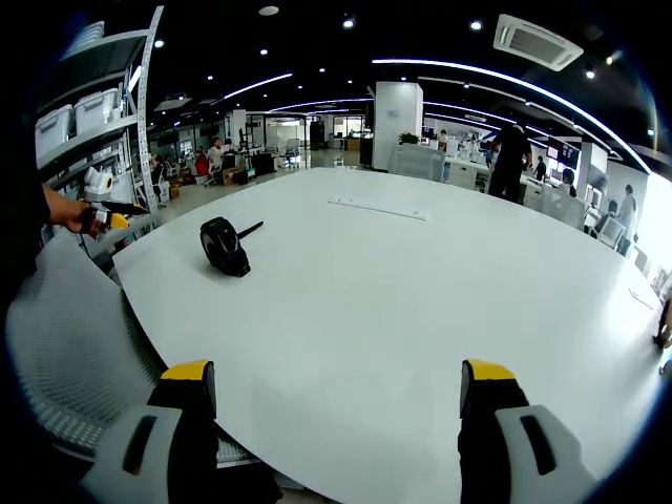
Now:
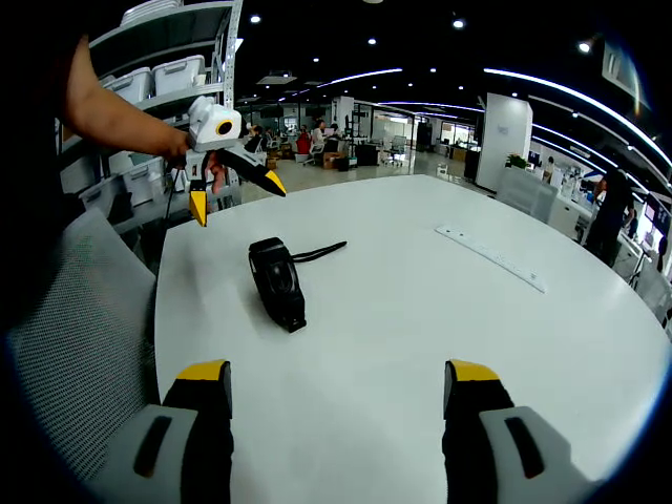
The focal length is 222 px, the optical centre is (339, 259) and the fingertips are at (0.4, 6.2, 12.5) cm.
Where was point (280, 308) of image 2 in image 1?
[232, 260]
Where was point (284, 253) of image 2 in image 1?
[227, 224]
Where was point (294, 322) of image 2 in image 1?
[243, 267]
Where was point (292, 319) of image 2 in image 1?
[241, 266]
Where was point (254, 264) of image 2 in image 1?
[208, 235]
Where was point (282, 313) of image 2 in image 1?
[234, 265]
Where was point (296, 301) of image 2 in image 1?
[242, 256]
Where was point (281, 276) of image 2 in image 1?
[230, 236]
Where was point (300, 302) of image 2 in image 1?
[245, 257]
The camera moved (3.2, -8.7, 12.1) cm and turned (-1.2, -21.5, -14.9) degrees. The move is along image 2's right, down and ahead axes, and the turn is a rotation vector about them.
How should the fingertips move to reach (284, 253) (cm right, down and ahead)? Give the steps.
In image 1: (227, 224)
Lens distortion: too large to triangulate
Depth by eye ≈ 23.9 cm
Right of the camera ≈ -6.1 cm
Down from the camera ≈ -0.7 cm
From the fingertips = (right, down, depth) − fingertips = (-6.1, -0.7, 23.9) − (0.4, 6.2, 12.5) = (-6.5, -6.9, 11.4) cm
Between the fingers? no
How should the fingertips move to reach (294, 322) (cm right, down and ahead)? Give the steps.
In image 1: (243, 267)
Lens distortion: small
Without the rotation = (243, 267) rotated by (1.2, 21.5, 14.9) degrees = (332, 249)
Shift in y = 249 − 322 = -73 px
Pixels from centre = 249 − 259 = -10 px
Depth = (focal length × move down − pixels from centre × move ahead) ÷ shift = (222 × (-8.7) − (-10) × 12.1) ÷ (-73) = (-1931.4 − (-121)) ÷ (-73) = -1810.4 ÷ (-73) = 24.8 cm
Right of the camera ≈ -5.3 cm
Down from the camera ≈ 7.3 cm
From the fingertips = (right, down, depth) − fingertips = (-5.3, 7.3, 24.8) − (0.4, 6.2, 12.5) = (-5.7, 1.1, 12.3) cm
Between the fingers? no
